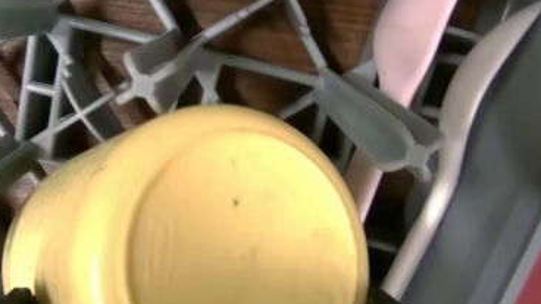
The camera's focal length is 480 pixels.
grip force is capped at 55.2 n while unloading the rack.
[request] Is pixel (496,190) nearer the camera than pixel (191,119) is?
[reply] Nope
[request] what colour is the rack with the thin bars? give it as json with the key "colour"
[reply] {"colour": "grey"}
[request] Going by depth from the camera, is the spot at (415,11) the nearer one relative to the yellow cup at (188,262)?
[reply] Nope
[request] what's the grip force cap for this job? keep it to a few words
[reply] 55.2 n
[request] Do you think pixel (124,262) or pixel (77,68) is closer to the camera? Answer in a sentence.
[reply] I'd say pixel (124,262).
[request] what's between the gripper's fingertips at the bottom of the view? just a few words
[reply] a yellow cup
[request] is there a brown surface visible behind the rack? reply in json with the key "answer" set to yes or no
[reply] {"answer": "yes"}
